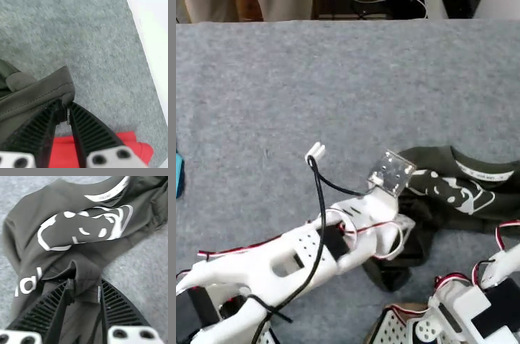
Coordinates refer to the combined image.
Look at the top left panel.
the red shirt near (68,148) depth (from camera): 20 centimeters.
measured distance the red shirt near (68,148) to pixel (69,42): 15 centimeters.
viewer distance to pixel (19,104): 14 centimeters.
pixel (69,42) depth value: 23 centimeters.
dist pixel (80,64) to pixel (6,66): 11 centimeters.
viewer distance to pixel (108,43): 27 centimeters.
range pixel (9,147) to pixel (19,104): 7 centimeters.
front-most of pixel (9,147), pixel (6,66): Pixel (9,147).
